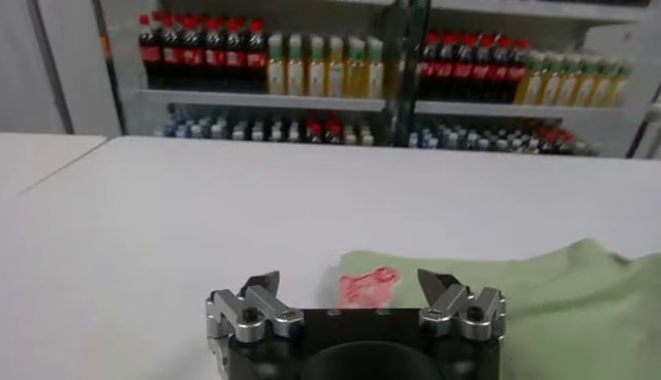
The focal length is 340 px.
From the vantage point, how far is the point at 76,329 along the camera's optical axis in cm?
24.1

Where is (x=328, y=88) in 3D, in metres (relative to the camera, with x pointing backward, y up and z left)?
(-1.249, 0.392, 0.006)

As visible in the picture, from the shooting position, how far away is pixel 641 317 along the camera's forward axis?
274 millimetres

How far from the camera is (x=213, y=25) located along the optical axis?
1158 mm

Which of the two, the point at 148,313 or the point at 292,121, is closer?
the point at 148,313

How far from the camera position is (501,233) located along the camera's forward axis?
391mm

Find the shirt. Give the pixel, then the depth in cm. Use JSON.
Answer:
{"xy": [537, 301], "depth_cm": 28.2}

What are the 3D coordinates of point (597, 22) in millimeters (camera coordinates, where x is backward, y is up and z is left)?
(-1499, 768, -1185)

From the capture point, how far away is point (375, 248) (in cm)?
35.0

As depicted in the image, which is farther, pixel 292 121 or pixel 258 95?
pixel 292 121

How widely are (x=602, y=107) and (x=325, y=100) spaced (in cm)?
111.7

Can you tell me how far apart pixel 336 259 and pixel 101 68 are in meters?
1.944

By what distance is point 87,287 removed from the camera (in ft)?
0.906

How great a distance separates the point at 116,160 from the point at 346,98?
908mm

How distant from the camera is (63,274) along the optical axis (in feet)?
0.944

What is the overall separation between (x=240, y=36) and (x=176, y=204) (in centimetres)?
95.7

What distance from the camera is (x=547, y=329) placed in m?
0.259
